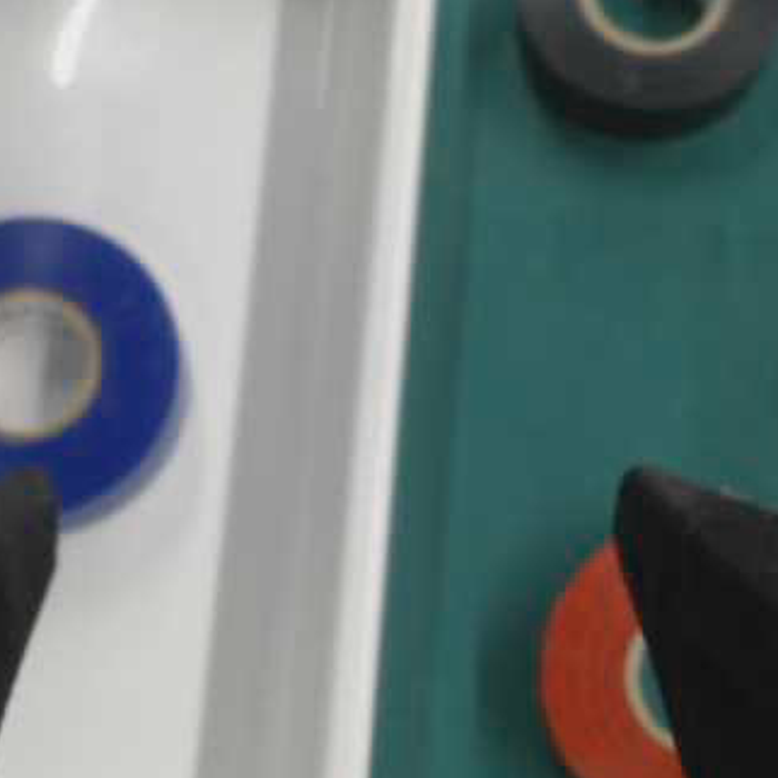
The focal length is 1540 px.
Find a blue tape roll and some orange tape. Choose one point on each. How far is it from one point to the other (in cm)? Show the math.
Blue tape roll: at (68, 269), depth ≈ 36.9 cm
Orange tape: at (605, 733), depth ≈ 34.1 cm
Gap across the image ≈ 16.3 cm
Depth gap = 36.9 − 34.1 = 2.8 cm
Straight-line distance = √(gap across the image² + depth gap²) = √(16.3² + 2.8²) = 16.5 cm
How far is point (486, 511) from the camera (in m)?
0.373
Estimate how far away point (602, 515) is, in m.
0.371
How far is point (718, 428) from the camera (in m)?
0.376
